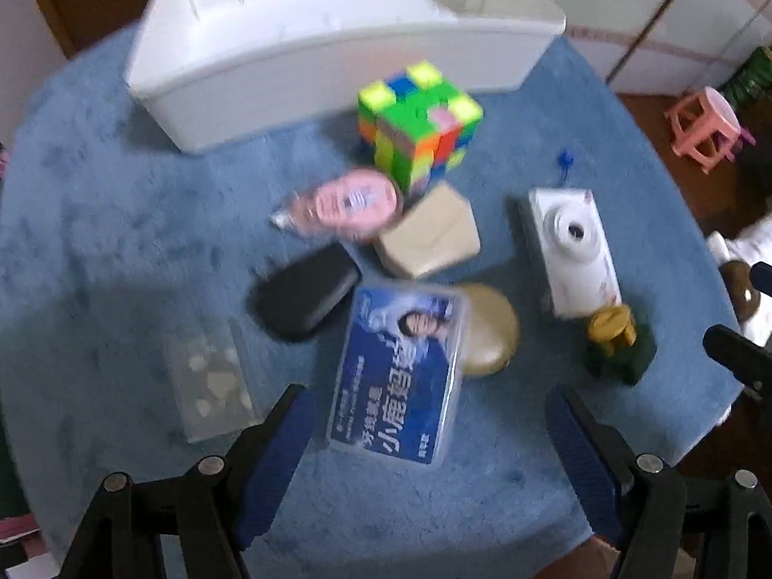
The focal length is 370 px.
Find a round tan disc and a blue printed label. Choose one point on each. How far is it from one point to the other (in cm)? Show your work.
Round tan disc: at (488, 327), depth ~ 20.6 cm
Blue printed label: at (399, 372), depth ~ 16.8 cm
Gap across the image ~ 5.1 cm
Depth gap = 20.6 - 16.8 = 3.8 cm
Total distance = sqrt(gap across the image**2 + depth gap**2) = sqrt(5.1**2 + 3.8**2) = 6.4 cm
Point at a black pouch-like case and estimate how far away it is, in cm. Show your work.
Pixel: (306, 300)
Edges: (288, 263), (327, 324)
Size in pixels = sqrt((327 - 288)**2 + (324 - 263)**2) = 72 px
Actual size ~ 3.9 cm
Depth = focal length * actual size / size in pixels = 370 * 3.9 / 72 = 20.0 cm
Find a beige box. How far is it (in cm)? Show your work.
Pixel: (432, 234)
Edges: (407, 212), (454, 265)
Size in pixels = sqrt((454 - 407)**2 + (265 - 212)**2) = 71 px
Actual size ~ 4.0 cm
Depth = focal length * actual size / size in pixels = 370 * 4.0 / 71 = 20.8 cm
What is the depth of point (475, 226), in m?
0.217
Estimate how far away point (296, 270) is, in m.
0.190
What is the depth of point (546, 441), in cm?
21.0
